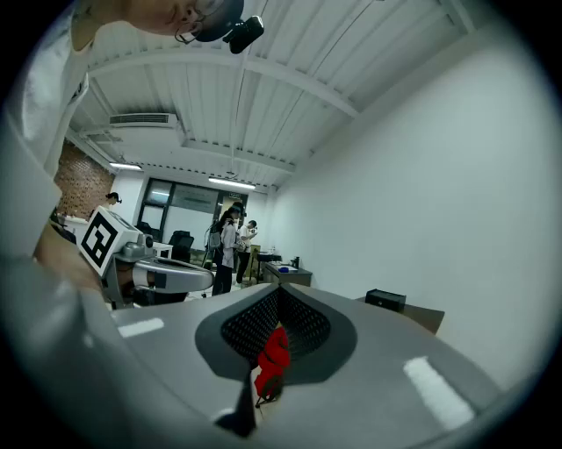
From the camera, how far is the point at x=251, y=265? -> 341.6 cm
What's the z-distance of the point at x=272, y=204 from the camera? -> 396.7 cm
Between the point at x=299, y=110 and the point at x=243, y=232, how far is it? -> 272.8 cm
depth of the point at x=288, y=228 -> 265.6 cm
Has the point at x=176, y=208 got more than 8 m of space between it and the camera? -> no
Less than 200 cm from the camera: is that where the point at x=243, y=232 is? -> no
